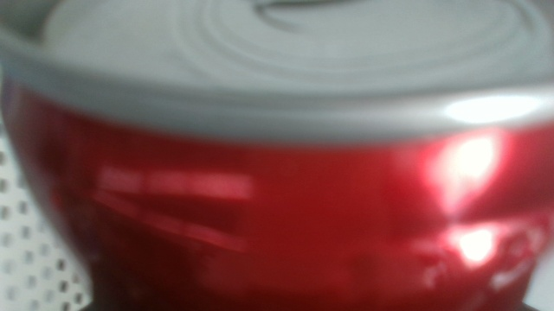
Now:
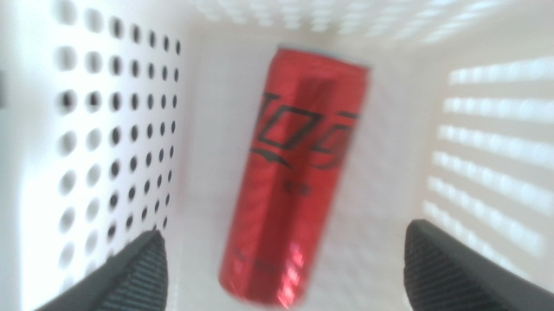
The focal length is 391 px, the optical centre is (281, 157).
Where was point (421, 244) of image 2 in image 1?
on the gripper
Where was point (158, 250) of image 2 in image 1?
on the gripper
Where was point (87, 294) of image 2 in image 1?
on the gripper
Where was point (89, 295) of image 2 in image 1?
on the gripper
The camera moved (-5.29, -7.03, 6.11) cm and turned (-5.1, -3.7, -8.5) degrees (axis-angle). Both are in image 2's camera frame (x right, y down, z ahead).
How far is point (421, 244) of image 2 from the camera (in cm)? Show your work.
Match in image 1: it moves with the camera, so can't triangulate
Estimated depth: about 10.7 cm
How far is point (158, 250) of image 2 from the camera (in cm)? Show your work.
Match in image 1: it moves with the camera, so can't triangulate
Estimated depth: about 11.0 cm
